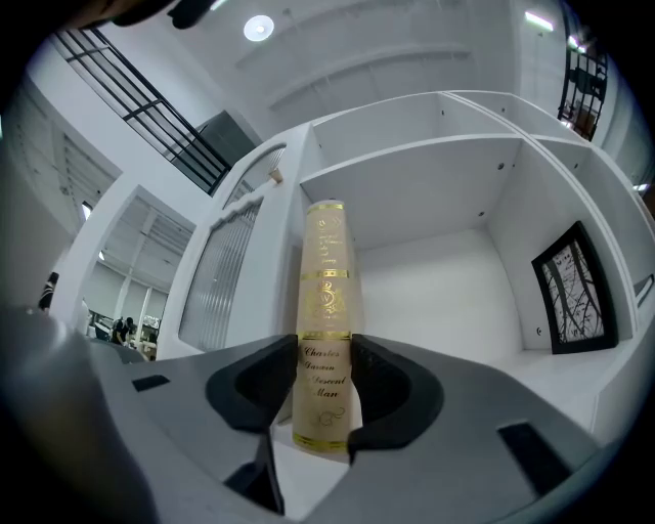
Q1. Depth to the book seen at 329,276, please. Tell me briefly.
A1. About 115 millimetres from the camera.

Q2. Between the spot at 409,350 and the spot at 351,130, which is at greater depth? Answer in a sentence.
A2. The spot at 351,130 is more distant.

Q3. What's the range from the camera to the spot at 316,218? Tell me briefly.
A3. Roughly 133 millimetres from the viewpoint.

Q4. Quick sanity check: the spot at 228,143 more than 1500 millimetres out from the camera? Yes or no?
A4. yes

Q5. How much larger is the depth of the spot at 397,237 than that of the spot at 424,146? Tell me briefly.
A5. Looks like 185 millimetres.

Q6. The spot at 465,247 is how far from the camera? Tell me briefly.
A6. Looks like 291 millimetres.

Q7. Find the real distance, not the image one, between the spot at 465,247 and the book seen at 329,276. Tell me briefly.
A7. Roughly 369 millimetres in a straight line.

